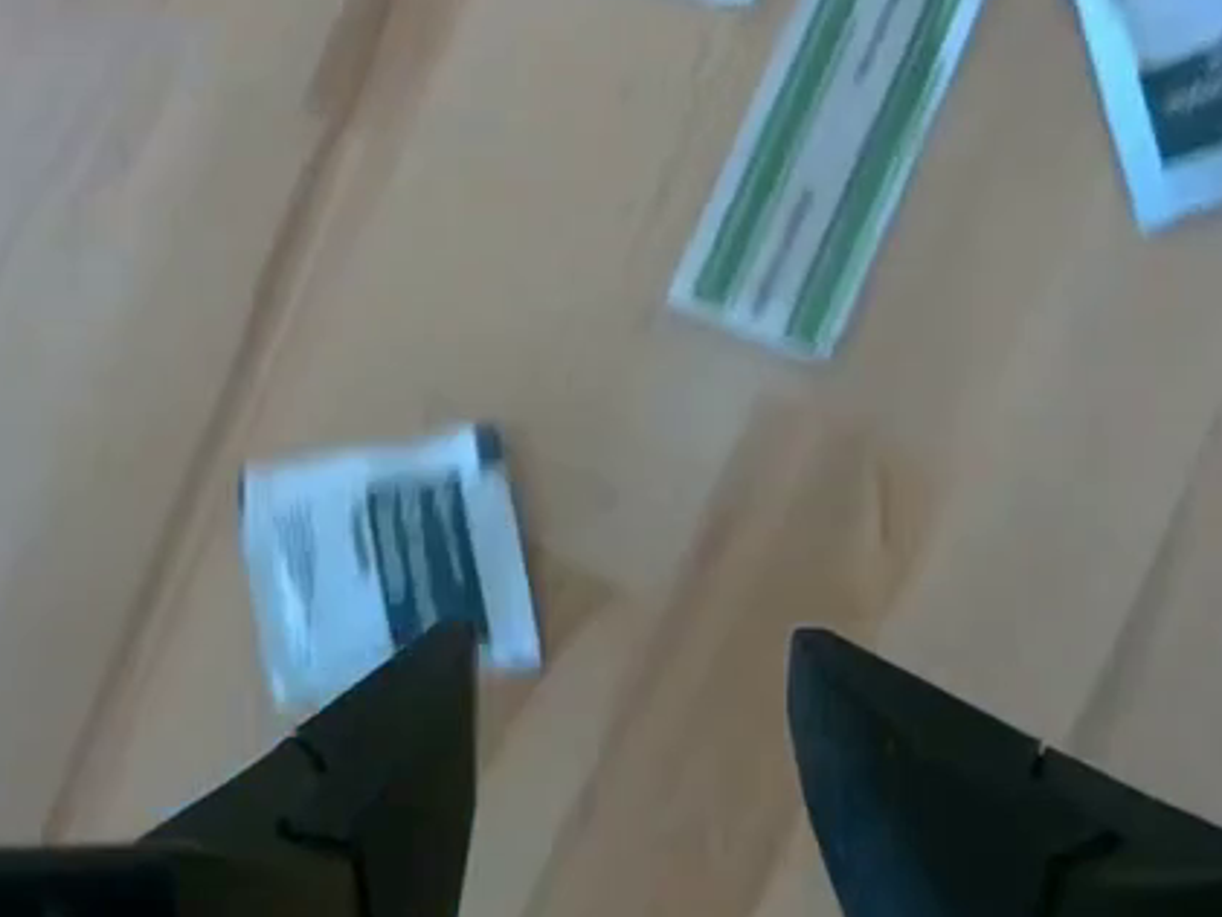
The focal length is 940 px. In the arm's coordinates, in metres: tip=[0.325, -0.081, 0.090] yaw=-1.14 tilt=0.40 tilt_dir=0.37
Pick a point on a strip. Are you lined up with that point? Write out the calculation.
Strip: pixel (825, 146)
Where the gripper would land: (600, 615)
Offset right in the picture ~ 0.046 m
Offset up in the picture ~ 0.095 m
Picture right, in the arm's axes = (cos(yaw), sin(yaw)) = (cos(-1.14), sin(-1.14)) = (0.418, -0.909)
Picture up, in the arm's axes = (-sin(yaw), cos(yaw)) = (0.909, 0.418)
Move = offset right * picture right + offset up * picture up = 0.046 * (0.418, -0.909) + 0.095 * (0.909, 0.418) = (0.106, -0.002) m
Goal = tip + move = (0.325, -0.081) + (0.106, -0.002) = (0.431, -0.083) m
Length of the move = sqrt(0.106**2 + (-0.002)**2) = 0.106 m
Lined up (within 0.02 m)? 0.106 >= 0.02, so no
